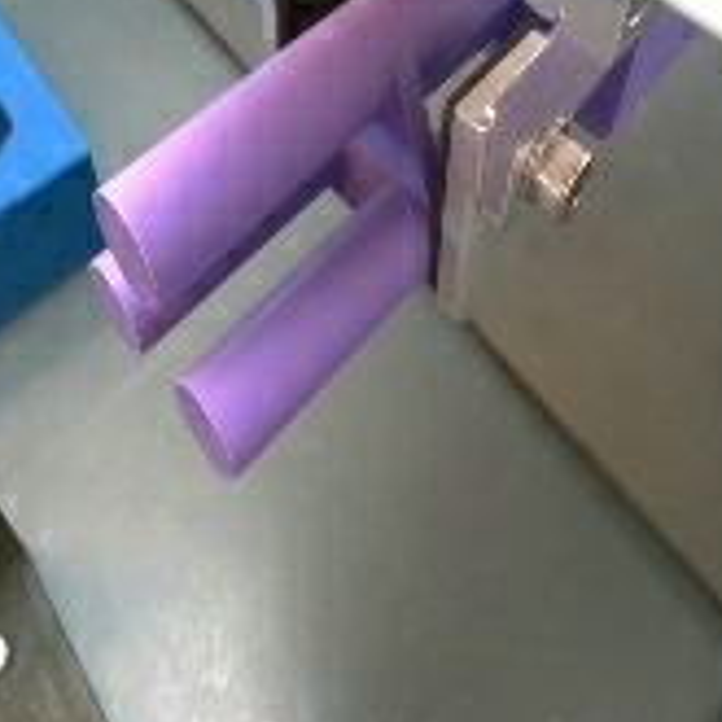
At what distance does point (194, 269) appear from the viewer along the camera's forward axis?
0.101 m

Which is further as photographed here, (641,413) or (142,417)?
(142,417)

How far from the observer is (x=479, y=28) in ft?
0.415

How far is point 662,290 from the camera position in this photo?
0.931ft

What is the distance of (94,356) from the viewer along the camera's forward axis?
1.082 feet

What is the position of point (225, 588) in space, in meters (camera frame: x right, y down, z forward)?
(-0.056, 0.070, 0.282)

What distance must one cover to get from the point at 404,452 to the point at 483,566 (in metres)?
0.051

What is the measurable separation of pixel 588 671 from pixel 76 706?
7.67 inches

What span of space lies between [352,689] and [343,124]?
19.9 cm

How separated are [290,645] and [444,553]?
69mm

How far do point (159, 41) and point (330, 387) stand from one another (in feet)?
0.763

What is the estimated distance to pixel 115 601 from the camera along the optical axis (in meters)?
0.278

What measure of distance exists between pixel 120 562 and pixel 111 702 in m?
0.042

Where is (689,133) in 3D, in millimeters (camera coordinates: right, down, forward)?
(134, -70, 276)

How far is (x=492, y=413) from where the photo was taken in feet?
1.052

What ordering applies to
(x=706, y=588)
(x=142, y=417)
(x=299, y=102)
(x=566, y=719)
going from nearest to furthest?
(x=299, y=102), (x=566, y=719), (x=706, y=588), (x=142, y=417)

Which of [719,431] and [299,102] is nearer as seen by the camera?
[299,102]

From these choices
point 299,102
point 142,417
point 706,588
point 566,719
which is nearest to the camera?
point 299,102

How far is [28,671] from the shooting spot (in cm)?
25.9

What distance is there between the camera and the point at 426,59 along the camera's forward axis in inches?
4.69

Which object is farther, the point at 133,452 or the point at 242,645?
the point at 133,452

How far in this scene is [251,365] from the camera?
0.107m

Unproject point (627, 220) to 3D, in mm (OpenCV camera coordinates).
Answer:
(114, -45, 291)
